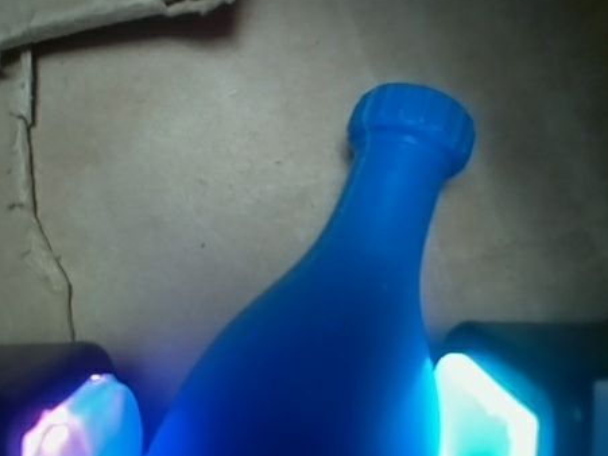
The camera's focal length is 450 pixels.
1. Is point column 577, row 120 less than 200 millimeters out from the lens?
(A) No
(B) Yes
B
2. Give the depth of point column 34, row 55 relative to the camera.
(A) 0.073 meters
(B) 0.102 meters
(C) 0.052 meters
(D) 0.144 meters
A
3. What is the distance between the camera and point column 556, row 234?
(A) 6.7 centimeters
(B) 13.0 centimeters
A
